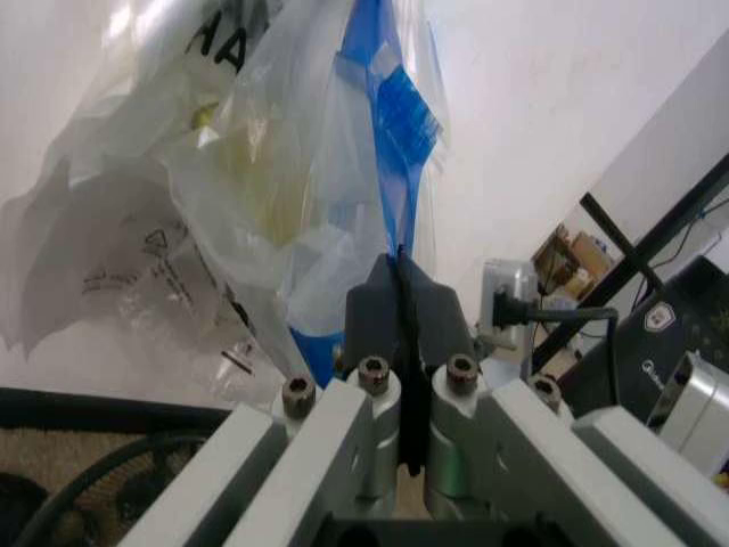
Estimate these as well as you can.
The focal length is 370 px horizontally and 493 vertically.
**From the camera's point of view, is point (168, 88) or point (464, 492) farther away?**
Point (168, 88)

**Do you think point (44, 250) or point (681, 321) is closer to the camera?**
Point (44, 250)

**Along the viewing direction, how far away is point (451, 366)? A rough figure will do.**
88 mm

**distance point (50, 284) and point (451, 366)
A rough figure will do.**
355 mm

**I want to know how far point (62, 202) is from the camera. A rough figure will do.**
256 mm

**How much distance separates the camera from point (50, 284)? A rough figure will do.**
305 mm

